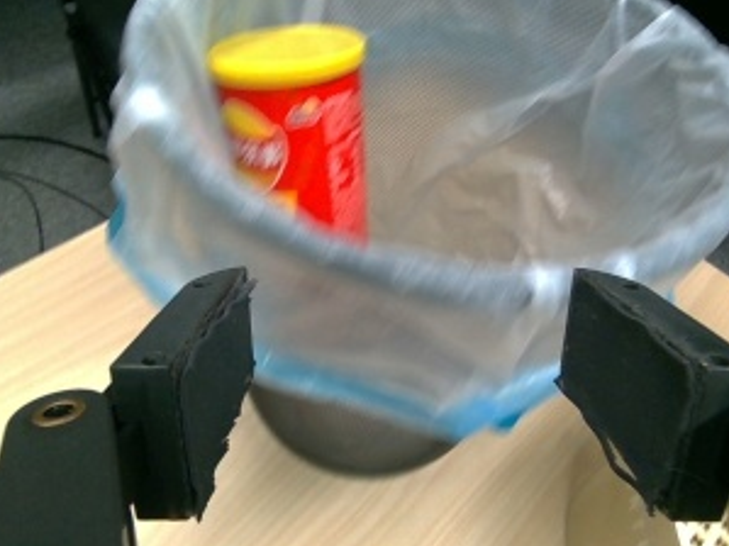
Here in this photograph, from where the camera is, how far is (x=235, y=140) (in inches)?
10.17

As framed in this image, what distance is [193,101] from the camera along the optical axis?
8.86 inches

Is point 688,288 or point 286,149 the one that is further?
point 688,288

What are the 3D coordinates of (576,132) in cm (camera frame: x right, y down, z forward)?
(11.7, -7.8, 29.3)

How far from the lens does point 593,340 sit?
9.2 centimetres

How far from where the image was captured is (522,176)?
33.0 cm

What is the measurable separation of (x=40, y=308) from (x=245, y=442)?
203 millimetres

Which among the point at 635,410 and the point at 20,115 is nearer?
the point at 635,410

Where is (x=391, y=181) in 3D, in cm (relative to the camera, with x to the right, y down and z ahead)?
(1.9, -6.4, 37.2)

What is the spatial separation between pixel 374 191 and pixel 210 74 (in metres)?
0.16

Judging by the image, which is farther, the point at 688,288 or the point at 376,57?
the point at 688,288

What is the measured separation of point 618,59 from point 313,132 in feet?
0.51

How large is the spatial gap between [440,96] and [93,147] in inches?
54.29

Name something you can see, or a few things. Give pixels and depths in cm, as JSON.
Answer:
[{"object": "red can", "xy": [296, 123], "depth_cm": 25.0}]

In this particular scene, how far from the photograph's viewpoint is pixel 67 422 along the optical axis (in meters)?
0.06

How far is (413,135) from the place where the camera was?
351 millimetres

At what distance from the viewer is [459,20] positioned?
306mm

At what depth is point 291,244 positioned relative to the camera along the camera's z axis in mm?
157
